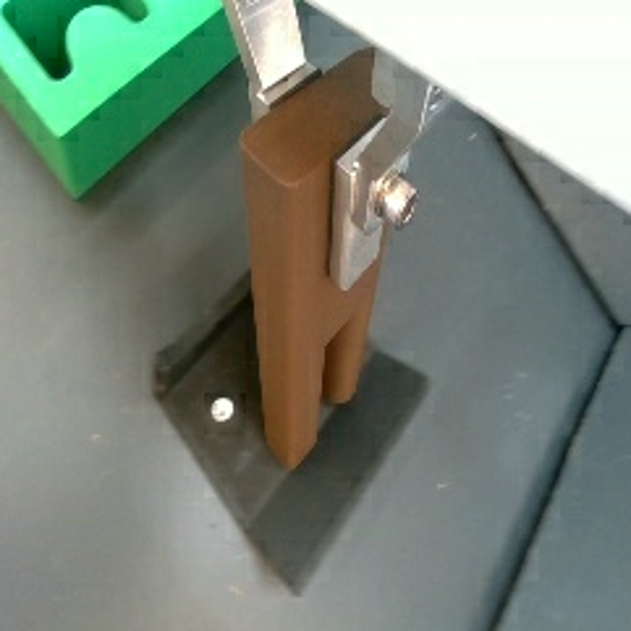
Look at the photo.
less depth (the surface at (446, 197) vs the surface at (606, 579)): the surface at (606, 579)
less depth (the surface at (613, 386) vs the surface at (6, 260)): the surface at (6, 260)
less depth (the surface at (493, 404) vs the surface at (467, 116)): the surface at (493, 404)
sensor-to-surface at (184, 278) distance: 10 inches
